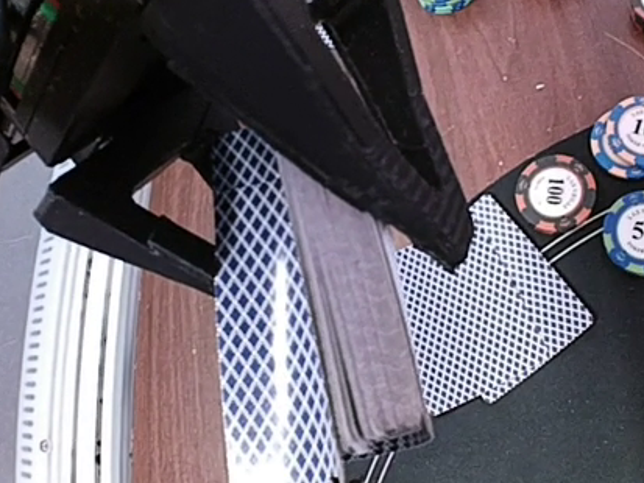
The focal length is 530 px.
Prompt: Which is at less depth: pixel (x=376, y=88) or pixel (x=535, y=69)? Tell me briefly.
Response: Pixel (x=376, y=88).

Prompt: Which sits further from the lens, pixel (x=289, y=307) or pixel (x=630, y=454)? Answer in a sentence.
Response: Pixel (x=630, y=454) is further away.

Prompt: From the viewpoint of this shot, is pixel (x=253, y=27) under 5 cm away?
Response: no

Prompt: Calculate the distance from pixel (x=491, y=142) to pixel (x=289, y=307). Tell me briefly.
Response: Best guess: 20.4 cm.

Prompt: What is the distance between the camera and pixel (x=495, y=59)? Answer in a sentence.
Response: That's 28.6 cm.

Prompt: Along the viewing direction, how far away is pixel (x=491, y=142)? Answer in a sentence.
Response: I'd say 27.1 cm.

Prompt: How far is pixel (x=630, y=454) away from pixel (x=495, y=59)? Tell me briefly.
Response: Around 22.4 cm.

